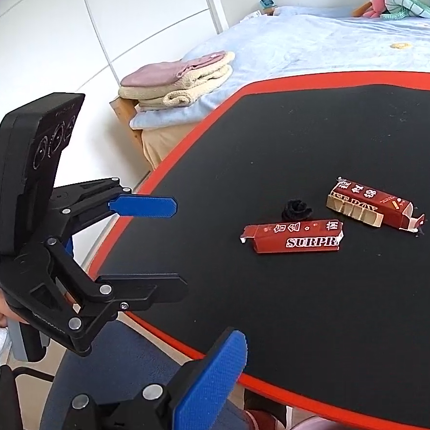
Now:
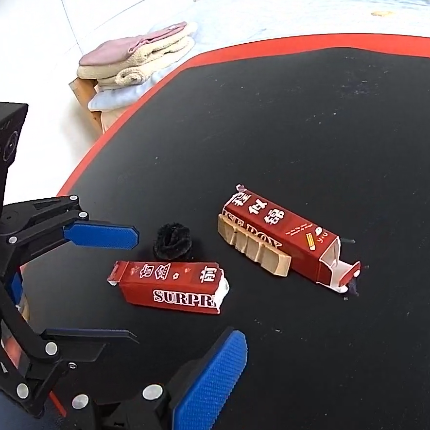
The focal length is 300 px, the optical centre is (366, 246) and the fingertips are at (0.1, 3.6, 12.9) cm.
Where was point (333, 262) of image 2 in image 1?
[409, 215]
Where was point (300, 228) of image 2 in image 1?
[388, 199]
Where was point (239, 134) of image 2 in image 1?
[323, 147]
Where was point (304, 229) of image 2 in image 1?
[390, 199]
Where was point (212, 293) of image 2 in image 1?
[336, 236]
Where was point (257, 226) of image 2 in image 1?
[359, 199]
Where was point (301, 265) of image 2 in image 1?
[389, 219]
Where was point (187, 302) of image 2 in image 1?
[315, 244]
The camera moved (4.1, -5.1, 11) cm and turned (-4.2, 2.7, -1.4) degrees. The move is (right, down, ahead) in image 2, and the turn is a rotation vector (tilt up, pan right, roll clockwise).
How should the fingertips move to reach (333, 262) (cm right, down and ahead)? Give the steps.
In image 1: (409, 215)
Lens distortion: small
With the camera's turn undone = (409, 215) rotated by (4.2, -2.7, 1.4) degrees = (396, 194)
Disparity in y = 194 − 262 = -68 px
Pixels from centre = 194 − 246 = -52 px
Depth = (focal length × move down − pixels from centre × move ahead) ÷ disparity = (300 × (-5.1) − (-52) × 11) ÷ (-68) = (-1530 − (-572)) ÷ (-68) = -958 ÷ (-68) = 14.1 cm
Right of the camera = (x − centre x) × depth ÷ focal length = (333 − 366) × 14.1 ÷ 300 = -1.6 cm
Down from the camera = (y − centre y) × depth ÷ focal length = (262 − 246) × 14.1 ÷ 300 = 0.8 cm
From the fingertips = (right, down, depth) − fingertips = (-1.6, 0.8, 14.1) − (0.1, 3.6, 12.9) = (-1.7, -2.8, 1.2) cm
If I closed now, would that point be between the fingertips? no
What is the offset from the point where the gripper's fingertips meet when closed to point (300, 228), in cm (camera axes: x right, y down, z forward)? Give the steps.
In image 1: (388, 199)
Lens distortion: small
With the camera's turn undone = (388, 199) rotated by (4.2, -2.7, 1.4) degrees = (375, 177)
Disparity in x = 375 − 300 = 75 px
Pixels from centre = 375 − 366 = 9 px
Depth = (focal length × move right − pixels from centre × move ahead) ÷ disparity = (300 × 4.1 − 9 × 11) ÷ 75 = (1230 − 99) ÷ 75 = 1131 ÷ 75 = 15.1 cm
Right of the camera = (x − centre x) × depth ÷ focal length = (300 − 366) × 15.1 ÷ 300 = -3.3 cm
Down from the camera = (y − centre y) × depth ÷ focal length = (228 − 246) × 15.1 ÷ 300 = -0.9 cm
From the fingertips = (right, down, depth) − fingertips = (-3.3, -0.9, 15.1) − (0.1, 3.6, 12.9) = (-3.4, -4.5, 2.2) cm
If I closed now, would that point be between the fingertips? no
